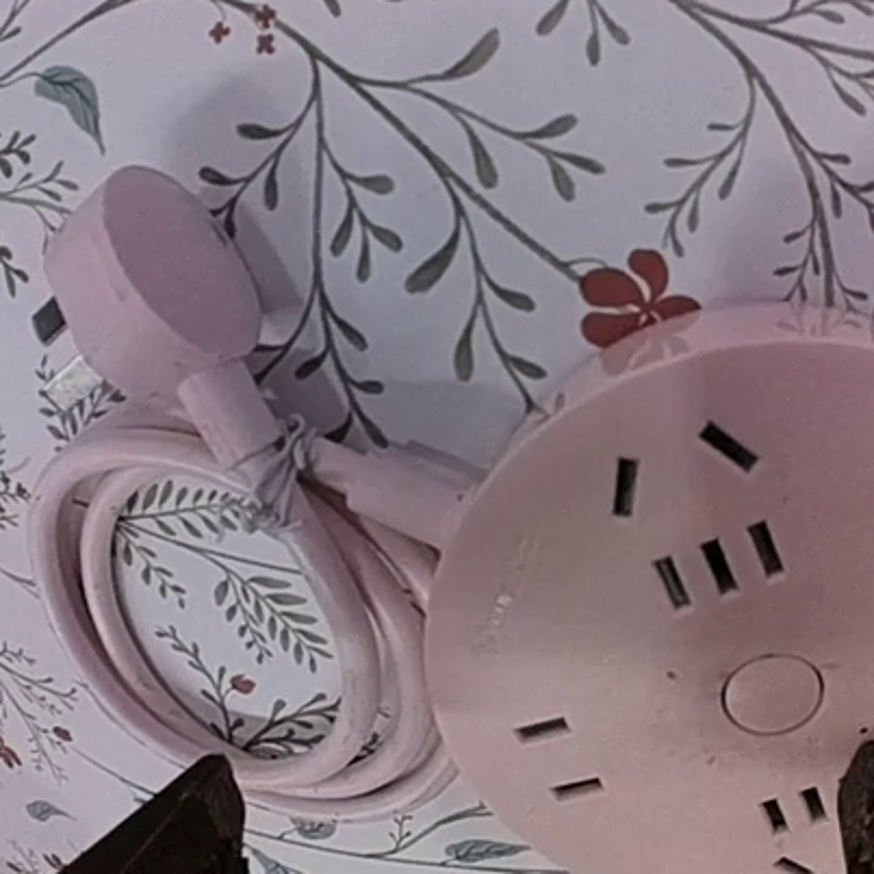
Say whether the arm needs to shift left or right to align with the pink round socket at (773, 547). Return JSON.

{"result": "right"}

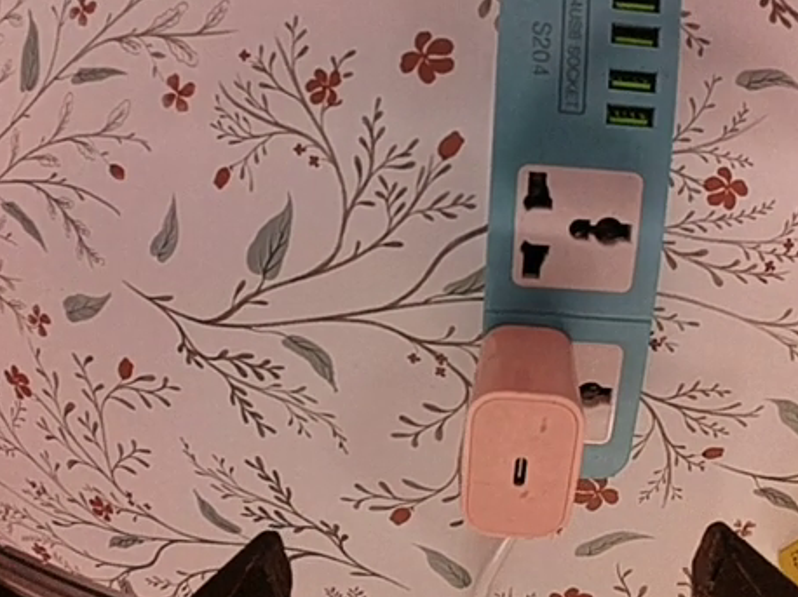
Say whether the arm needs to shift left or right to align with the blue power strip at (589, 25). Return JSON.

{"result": "right"}

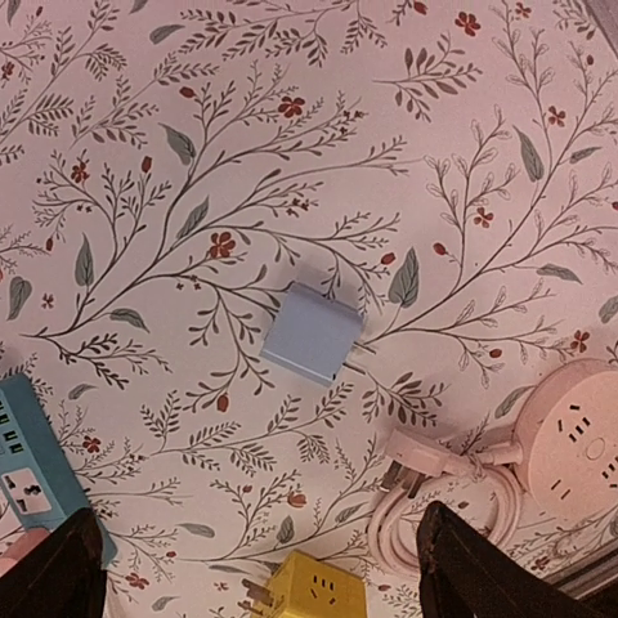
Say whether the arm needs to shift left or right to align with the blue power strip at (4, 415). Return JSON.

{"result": "left"}

